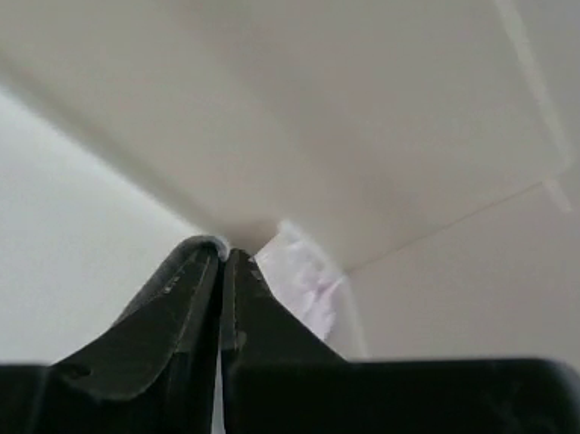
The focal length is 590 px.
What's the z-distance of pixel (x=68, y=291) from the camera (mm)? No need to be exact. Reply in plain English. The depth of pixel (x=68, y=291) is 617 mm.
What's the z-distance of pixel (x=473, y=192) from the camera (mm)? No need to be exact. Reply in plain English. The depth of pixel (x=473, y=192) is 1011 mm.
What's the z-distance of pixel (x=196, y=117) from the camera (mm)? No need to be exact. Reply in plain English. The depth of pixel (x=196, y=117) is 789 mm.
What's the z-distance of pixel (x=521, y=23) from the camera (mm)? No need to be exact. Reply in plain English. The depth of pixel (x=521, y=23) is 741 mm.
